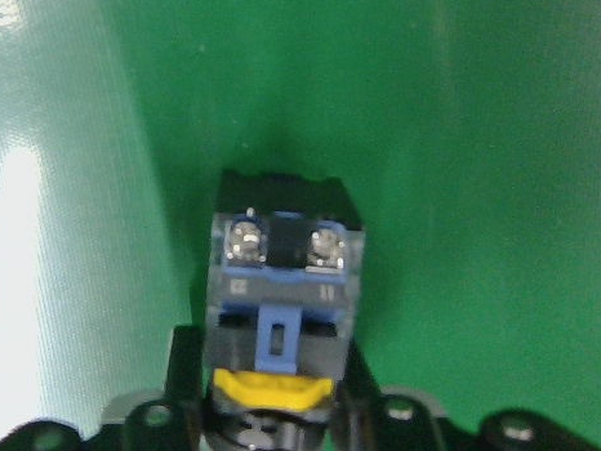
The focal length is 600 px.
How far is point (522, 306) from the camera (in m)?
0.15
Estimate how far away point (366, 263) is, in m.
0.15
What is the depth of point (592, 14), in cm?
13.1
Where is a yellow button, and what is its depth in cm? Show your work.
Pixel: (297, 393)
Edges: (217, 386), (328, 396)
Span in the image = sqrt((328 - 217)^2 + (396 - 386)^2) = 111 px
Actual span: about 2.3 cm
Distance from the camera = focal length * actual span / span in the image = 600 * 2.3 / 111 = 12.4 cm
